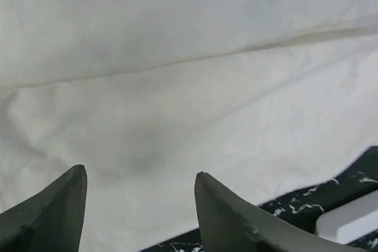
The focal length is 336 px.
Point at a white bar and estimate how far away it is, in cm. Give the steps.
Pixel: (369, 217)
Edge pixels: (360, 197), (375, 229)
Apparent size = √((375 - 360)² + (229 - 197)²) = 35 px
Actual size ≈ 3.2 cm
Depth = focal length · actual size / apparent size = 336 · 3.2 / 35 = 30.7 cm
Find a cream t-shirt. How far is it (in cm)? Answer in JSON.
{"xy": [147, 29], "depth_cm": 17.8}
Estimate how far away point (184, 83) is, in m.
0.195
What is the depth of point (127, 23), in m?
0.173
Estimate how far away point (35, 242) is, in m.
0.081
